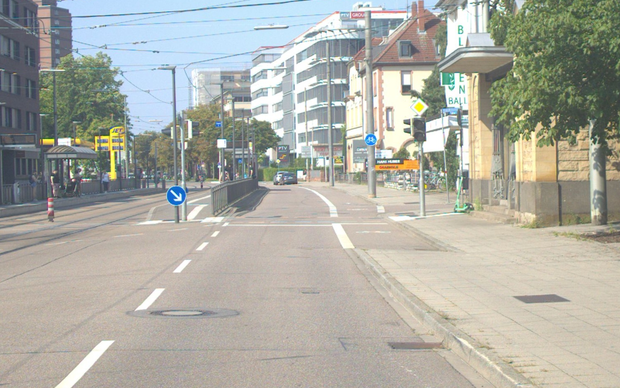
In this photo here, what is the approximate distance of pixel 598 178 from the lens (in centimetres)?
3271

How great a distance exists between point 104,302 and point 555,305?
5563 mm

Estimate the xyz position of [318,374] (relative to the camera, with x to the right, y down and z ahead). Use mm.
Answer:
(66, 1403, 11152)

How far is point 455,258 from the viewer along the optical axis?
2458 centimetres

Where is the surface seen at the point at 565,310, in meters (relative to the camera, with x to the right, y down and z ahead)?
(2.67, 1.21, 14.84)

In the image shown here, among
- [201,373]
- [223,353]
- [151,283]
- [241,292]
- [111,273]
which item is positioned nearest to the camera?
[201,373]

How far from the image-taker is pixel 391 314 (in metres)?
15.9

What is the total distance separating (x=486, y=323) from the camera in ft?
45.6

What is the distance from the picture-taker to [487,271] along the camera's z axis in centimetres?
2057

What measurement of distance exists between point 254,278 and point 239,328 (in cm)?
643

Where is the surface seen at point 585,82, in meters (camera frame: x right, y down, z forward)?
(5.03, -2.01, 25.94)

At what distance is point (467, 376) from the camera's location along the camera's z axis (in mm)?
11052

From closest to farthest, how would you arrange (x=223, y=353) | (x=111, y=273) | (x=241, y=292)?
(x=223, y=353) → (x=241, y=292) → (x=111, y=273)

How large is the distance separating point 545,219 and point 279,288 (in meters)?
14.9

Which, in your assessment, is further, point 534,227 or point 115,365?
point 534,227

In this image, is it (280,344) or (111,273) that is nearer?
(280,344)

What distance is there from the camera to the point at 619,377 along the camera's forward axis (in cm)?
1009

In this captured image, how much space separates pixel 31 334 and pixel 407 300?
17.7 feet

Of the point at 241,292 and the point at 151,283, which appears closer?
the point at 241,292

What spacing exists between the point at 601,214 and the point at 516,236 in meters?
3.40

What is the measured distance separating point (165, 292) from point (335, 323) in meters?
4.10

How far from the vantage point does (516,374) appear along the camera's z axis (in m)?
10.4

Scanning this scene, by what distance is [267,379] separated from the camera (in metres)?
10.8
